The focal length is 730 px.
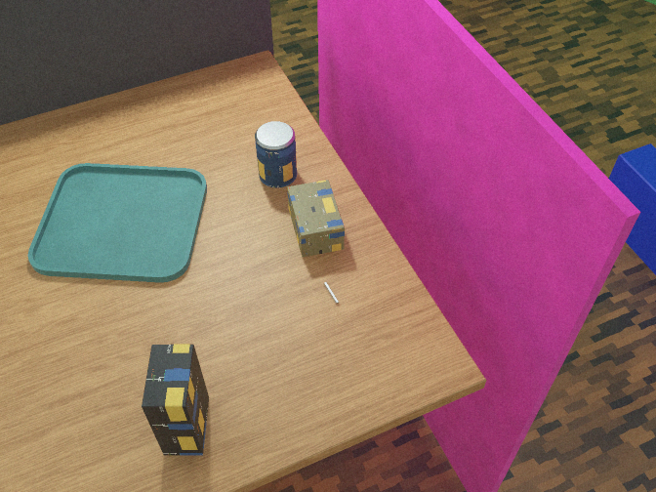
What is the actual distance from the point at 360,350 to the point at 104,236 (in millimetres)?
514

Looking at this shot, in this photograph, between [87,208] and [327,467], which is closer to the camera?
[87,208]

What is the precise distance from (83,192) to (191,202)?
21.1cm

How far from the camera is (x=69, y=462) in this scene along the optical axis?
105.7cm

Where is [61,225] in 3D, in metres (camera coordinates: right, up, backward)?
(-0.490, 0.037, -1.330)

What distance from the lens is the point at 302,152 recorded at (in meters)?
1.450

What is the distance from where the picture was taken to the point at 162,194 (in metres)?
1.377

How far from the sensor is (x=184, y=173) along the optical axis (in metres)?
1.403

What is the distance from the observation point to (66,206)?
1359mm

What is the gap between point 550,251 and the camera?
109.0 centimetres

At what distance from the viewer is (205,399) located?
1.086m

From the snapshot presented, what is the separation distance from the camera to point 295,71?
283.7cm

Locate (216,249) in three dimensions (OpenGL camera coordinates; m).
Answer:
(-0.200, -0.006, -1.299)

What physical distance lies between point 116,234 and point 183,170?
18.3cm

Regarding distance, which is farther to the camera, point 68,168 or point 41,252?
point 68,168

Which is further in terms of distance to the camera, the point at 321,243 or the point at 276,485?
the point at 276,485

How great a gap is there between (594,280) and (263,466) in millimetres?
539
